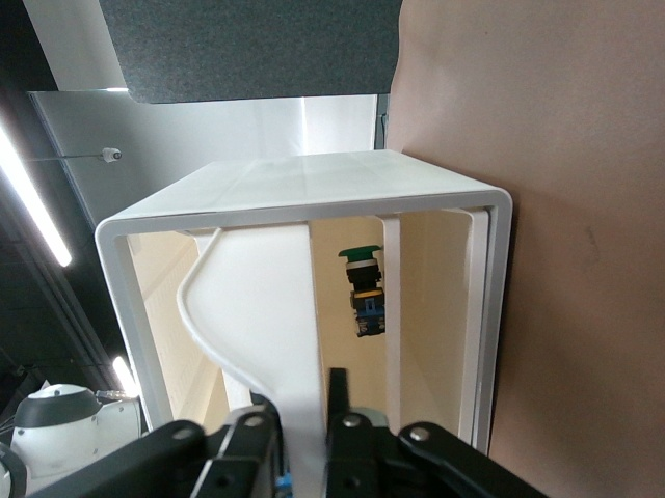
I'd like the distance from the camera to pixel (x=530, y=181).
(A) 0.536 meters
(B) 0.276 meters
B
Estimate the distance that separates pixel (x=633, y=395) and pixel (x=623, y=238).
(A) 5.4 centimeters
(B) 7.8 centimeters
B
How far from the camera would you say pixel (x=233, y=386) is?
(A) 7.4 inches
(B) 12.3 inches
B
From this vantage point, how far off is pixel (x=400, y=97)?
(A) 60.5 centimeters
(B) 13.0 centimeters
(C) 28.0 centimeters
A
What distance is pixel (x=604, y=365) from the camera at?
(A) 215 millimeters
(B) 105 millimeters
A
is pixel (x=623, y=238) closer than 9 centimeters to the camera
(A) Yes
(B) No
B
